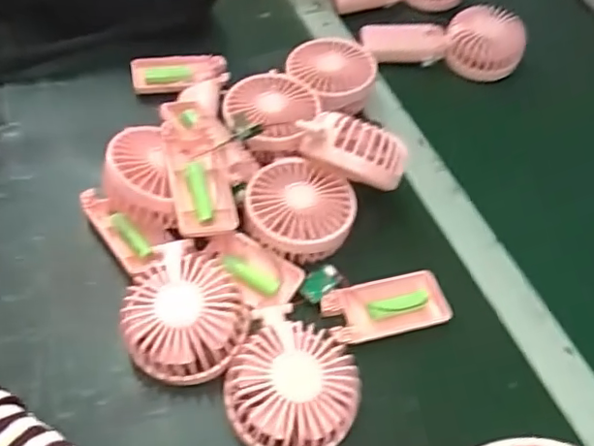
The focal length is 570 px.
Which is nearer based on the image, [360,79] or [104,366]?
[104,366]

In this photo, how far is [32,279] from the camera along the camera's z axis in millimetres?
433

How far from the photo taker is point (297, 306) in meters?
0.421

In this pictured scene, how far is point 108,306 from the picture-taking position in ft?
1.398

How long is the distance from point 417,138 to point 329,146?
0.160m

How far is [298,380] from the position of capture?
0.362m

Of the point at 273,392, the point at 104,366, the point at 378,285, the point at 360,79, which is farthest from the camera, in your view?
the point at 360,79

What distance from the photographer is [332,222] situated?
45.0 centimetres

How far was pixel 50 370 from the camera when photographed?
0.397 meters

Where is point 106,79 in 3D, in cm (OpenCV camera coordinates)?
(-19.5, -14.6, 57.8)

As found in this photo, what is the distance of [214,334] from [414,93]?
0.658m

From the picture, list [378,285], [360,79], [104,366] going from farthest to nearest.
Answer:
1. [360,79]
2. [378,285]
3. [104,366]

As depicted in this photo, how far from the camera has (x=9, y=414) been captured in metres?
0.315

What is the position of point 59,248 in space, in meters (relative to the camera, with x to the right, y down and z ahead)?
(-0.191, 0.021, 0.452)

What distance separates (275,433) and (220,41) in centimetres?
44.0

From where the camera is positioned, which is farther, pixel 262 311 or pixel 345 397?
pixel 262 311

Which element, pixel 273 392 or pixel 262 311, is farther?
pixel 262 311

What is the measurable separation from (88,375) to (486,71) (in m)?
0.522

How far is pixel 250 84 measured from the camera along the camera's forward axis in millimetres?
534

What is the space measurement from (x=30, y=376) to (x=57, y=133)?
0.243 m

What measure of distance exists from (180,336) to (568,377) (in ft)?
0.964

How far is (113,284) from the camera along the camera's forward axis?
0.438m

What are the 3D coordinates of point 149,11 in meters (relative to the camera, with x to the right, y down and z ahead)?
(-0.153, -0.220, 0.590)
